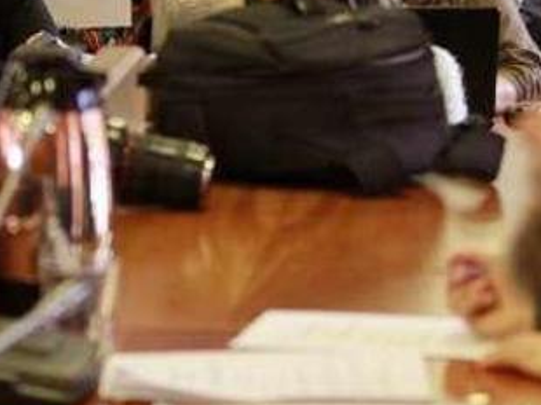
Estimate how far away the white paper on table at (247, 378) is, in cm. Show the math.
Opposite edges: (101, 376), (436, 376)
Real size ≈ 31.7 cm
Size in pixels = 436 − 101 = 335 px
Focal length ≈ 4340 px
Distance from the camera = focal length × real size / size in pixels = 4340 × 31.7 / 335 = 410.7 cm
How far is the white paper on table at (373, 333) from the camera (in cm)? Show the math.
Opposite edges: (238, 333), (483, 343)
Real size ≈ 25.5 cm
Size in pixels = √((483 − 238)² + (343 − 333)²) = 245 px
Distance from the camera = focal length × real size / size in pixels = 4340 × 25.5 / 245 = 451.7 cm
